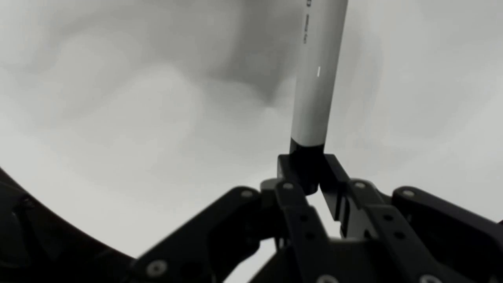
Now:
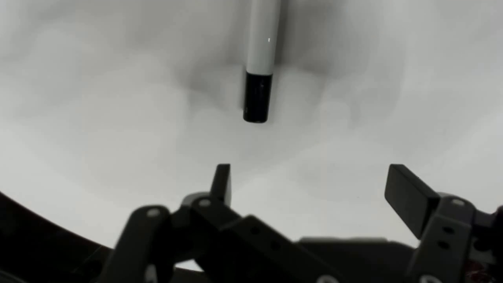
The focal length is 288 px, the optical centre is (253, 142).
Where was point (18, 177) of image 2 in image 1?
[89, 217]
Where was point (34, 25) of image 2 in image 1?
[104, 100]
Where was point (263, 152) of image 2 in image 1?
hidden
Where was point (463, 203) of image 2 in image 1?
on the gripper
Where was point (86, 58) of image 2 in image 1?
[143, 120]
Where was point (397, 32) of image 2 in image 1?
[396, 75]
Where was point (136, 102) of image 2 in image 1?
[183, 150]
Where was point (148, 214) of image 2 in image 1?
on the gripper
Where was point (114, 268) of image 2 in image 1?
on the gripper
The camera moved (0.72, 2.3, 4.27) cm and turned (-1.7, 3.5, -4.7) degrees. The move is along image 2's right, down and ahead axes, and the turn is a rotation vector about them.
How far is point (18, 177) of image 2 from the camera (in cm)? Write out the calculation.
In image 1: (89, 217)
Lens distortion: small
With the camera's turn undone = (89, 217) rotated by (1.7, -3.5, 4.7) degrees = (61, 196)
Parallax in x = 61 - 18 = 43 px
Pixels from centre = 61 - 253 = -192 px
Depth = (focal length * move right - pixels from centre * move ahead) / parallax = (288 * 0.72 - (-192) * 4.27) / 43 = (207.36 - (-819.84)) / 43 = 1027.2 / 43 = 23.9 cm
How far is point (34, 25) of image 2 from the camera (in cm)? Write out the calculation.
In image 1: (104, 100)
Lens distortion: small
With the camera's turn undone = (104, 100) rotated by (1.7, -3.5, 4.7) degrees = (85, 76)
Parallax in x = 85 - 34 = 51 px
Pixels from centre = 85 - 253 = -168 px
Depth = (focal length * move right - pixels from centre * move ahead) / parallax = (288 * 0.72 - (-168) * 4.27) / 51 = (207.36 - (-717.36)) / 51 = 924.72 / 51 = 18.1 cm
